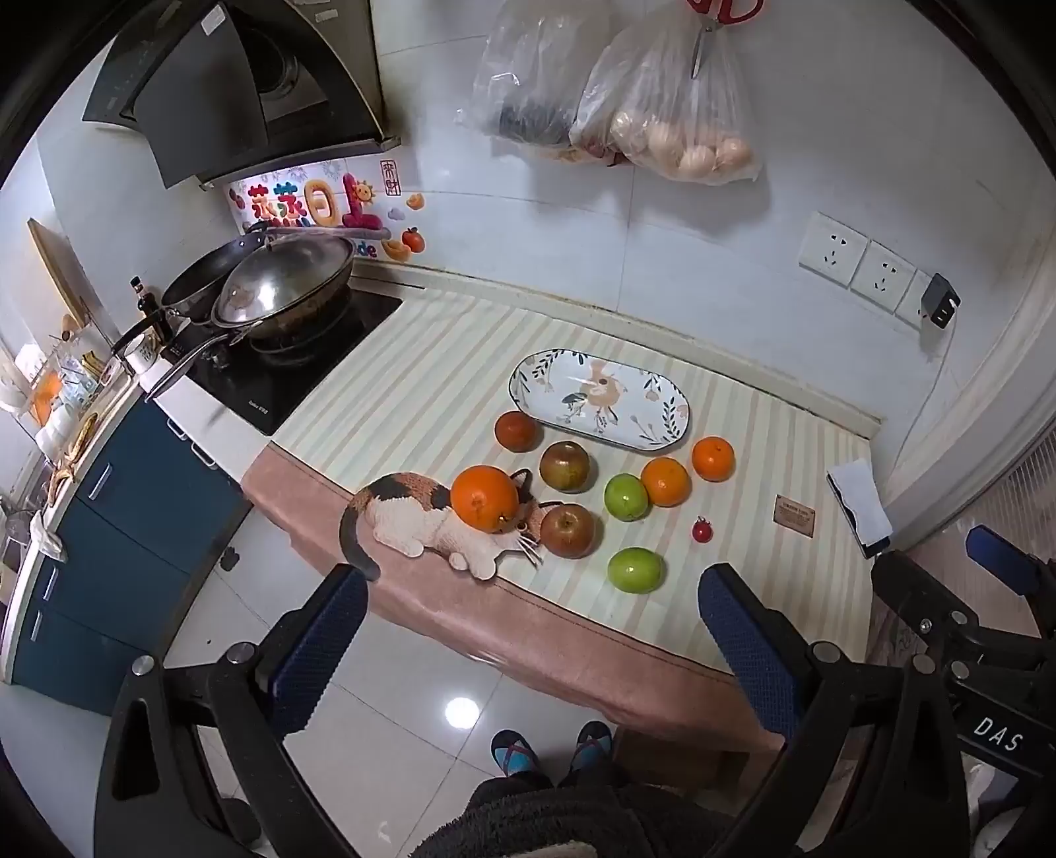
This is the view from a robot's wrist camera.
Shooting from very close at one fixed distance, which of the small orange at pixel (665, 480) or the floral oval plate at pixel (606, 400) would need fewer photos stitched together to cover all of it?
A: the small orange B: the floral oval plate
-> A
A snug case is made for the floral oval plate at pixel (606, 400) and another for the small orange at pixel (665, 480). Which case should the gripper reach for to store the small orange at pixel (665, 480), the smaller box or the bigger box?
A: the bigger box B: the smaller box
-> B
